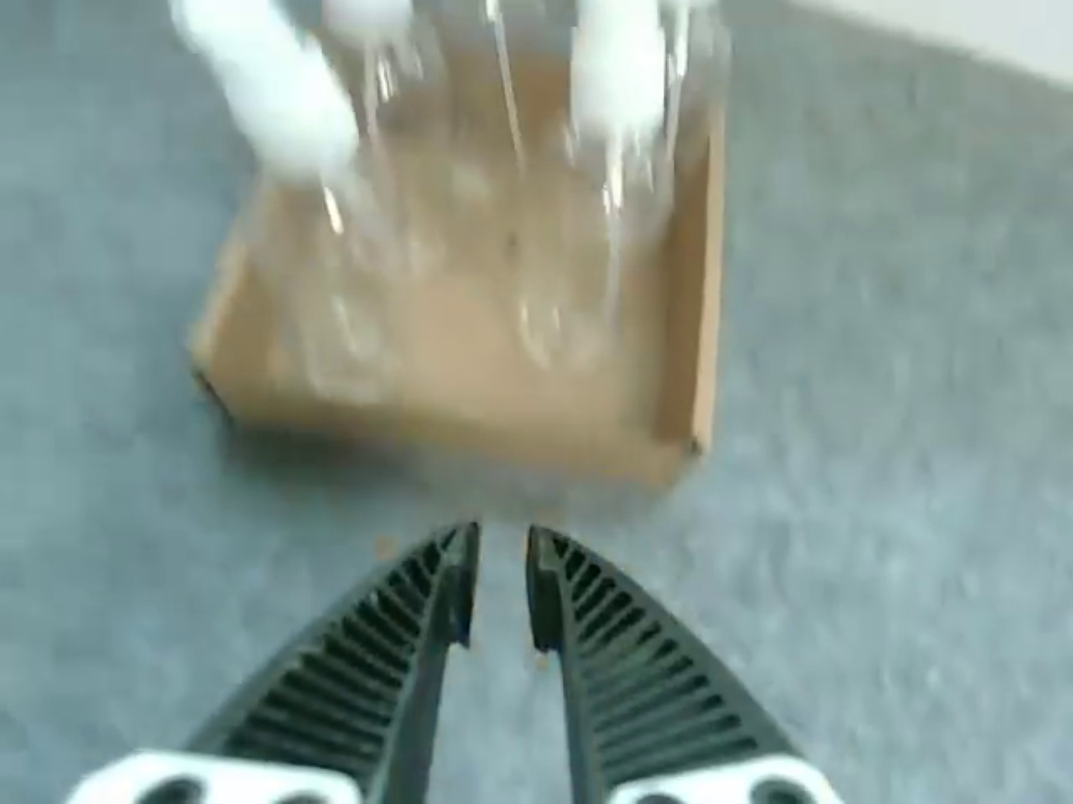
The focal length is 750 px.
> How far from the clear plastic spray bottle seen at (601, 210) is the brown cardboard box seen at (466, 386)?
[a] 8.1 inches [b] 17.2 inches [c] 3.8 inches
c
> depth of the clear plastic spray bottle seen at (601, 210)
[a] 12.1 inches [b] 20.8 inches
a
